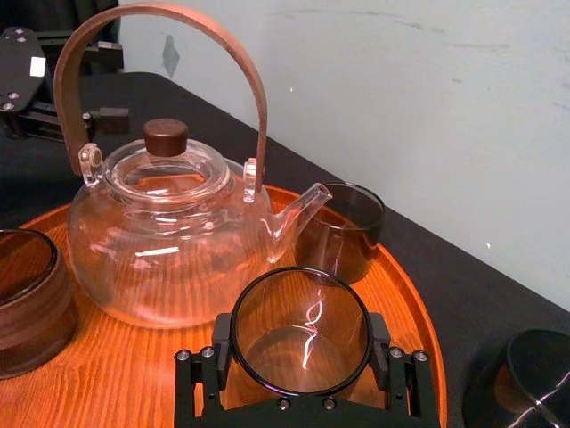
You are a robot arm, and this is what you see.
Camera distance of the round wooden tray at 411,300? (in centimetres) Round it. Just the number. 27
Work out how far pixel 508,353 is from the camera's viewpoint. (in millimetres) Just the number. 182
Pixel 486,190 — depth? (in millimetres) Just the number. 326
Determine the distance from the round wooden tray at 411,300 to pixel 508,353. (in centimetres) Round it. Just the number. 9
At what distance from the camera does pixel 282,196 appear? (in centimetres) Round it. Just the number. 38
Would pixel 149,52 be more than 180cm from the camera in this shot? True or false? false
